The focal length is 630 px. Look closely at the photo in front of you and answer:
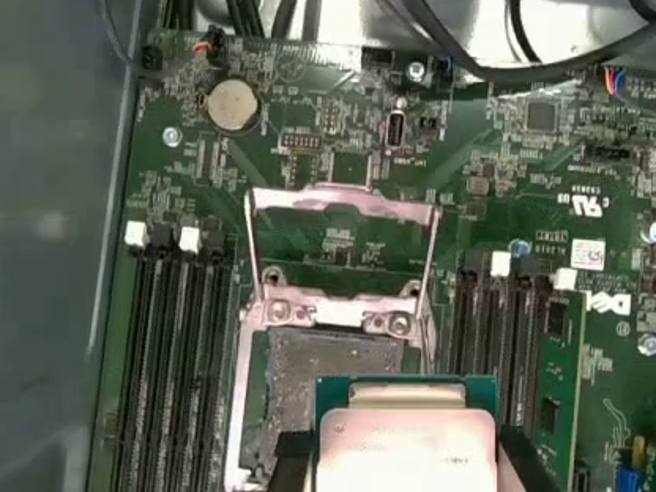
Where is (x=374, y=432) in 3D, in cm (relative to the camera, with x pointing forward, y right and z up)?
(15.1, 1.1, -4.4)

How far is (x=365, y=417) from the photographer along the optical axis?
5.95 inches

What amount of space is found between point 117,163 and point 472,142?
0.146 metres

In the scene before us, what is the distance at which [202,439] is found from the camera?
26.1cm

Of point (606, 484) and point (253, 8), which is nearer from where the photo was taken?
point (606, 484)

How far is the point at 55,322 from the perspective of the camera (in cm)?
22.6

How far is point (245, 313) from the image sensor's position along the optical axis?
25.9cm

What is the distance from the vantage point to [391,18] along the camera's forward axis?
10.76 inches

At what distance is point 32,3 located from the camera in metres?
0.183

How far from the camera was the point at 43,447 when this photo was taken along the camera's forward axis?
0.754ft

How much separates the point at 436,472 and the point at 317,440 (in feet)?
0.095

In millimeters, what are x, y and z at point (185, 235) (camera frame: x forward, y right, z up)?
(263, -58, 5)

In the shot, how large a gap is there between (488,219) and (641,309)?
0.236 feet

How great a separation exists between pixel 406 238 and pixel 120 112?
0.418 feet

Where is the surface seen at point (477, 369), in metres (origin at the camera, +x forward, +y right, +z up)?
(0.250, 0.060, -0.049)

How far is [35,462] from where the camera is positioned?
0.744 feet

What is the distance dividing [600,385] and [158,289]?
0.183 meters

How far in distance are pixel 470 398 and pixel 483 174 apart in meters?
0.120

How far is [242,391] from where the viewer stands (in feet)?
0.850
